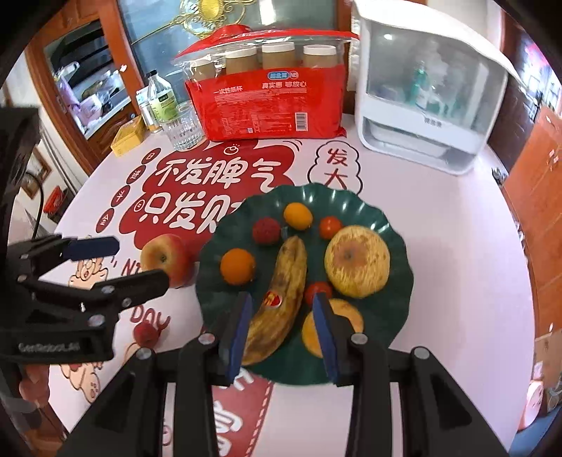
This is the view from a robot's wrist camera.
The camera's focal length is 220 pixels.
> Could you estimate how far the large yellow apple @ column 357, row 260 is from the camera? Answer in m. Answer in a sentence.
The photo places the large yellow apple @ column 357, row 260 at a depth of 0.187 m.
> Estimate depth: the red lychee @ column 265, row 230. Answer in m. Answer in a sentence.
In this image, the depth of the red lychee @ column 265, row 230 is roughly 0.249 m.
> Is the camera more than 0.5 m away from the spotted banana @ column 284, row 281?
no
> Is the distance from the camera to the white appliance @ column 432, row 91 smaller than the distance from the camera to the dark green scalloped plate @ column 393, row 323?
no
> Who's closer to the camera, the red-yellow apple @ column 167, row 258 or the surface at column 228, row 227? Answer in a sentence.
For the red-yellow apple @ column 167, row 258 versus the surface at column 228, row 227, closer to the camera is the red-yellow apple @ column 167, row 258.
